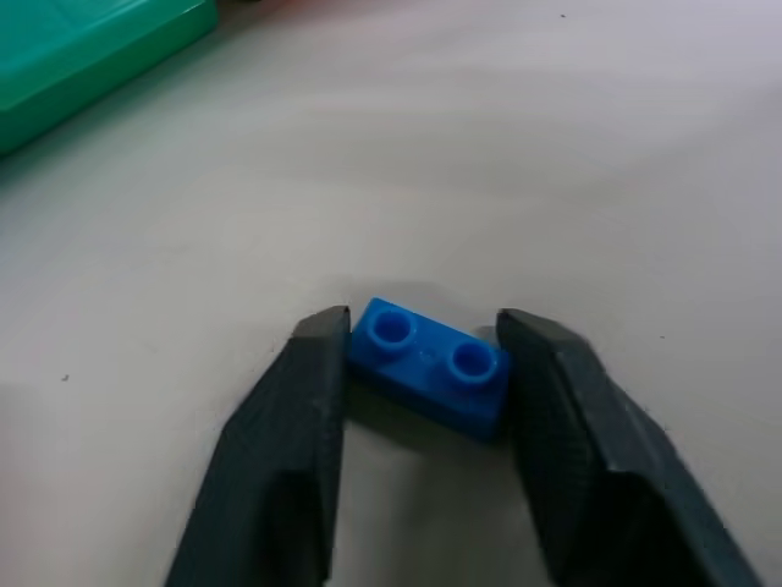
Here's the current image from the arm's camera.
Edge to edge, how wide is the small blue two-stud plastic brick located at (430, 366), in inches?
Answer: 0.7 in
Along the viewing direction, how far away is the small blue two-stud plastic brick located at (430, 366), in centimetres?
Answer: 9.5 cm
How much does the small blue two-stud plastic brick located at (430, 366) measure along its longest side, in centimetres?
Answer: 3.4 cm
